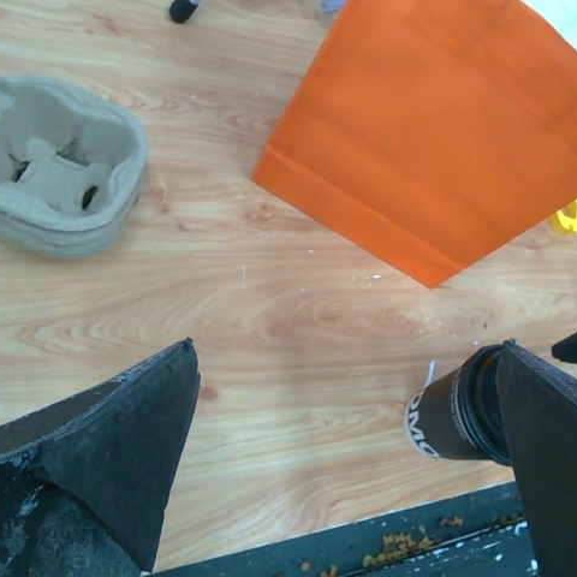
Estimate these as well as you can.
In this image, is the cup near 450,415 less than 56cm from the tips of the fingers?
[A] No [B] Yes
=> B
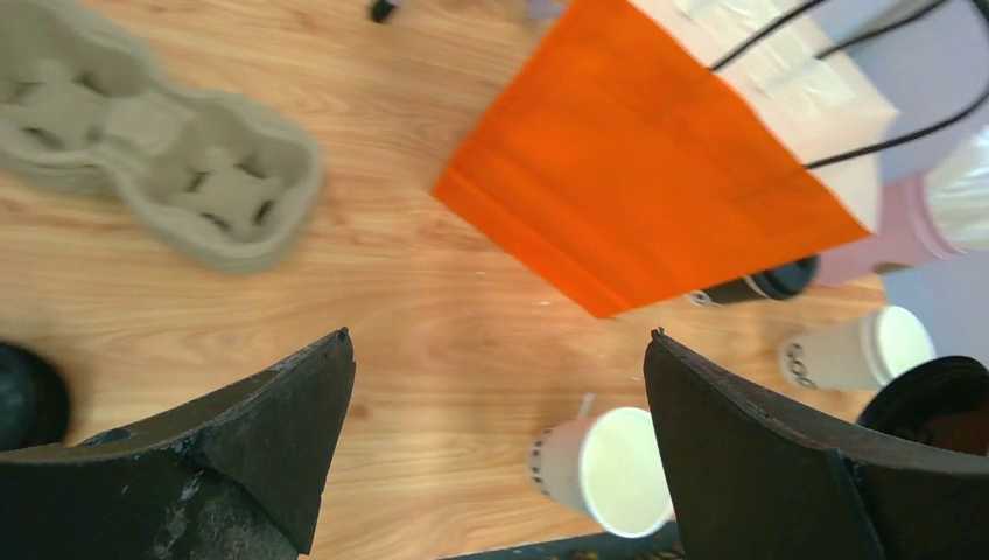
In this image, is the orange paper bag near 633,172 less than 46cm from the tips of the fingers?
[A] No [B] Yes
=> B
